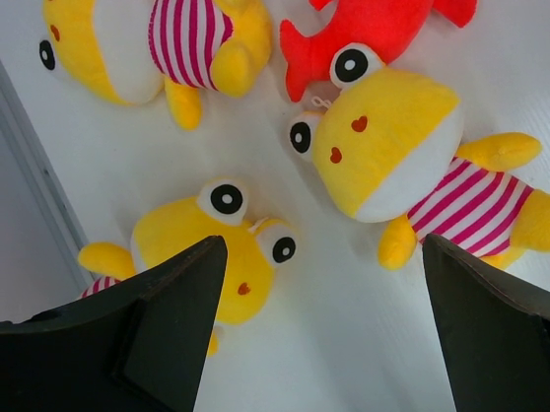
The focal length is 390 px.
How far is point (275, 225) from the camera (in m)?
0.323
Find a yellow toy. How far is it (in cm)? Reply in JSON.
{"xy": [390, 160], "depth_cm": 25.0}
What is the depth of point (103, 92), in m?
0.310
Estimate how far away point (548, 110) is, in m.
0.303
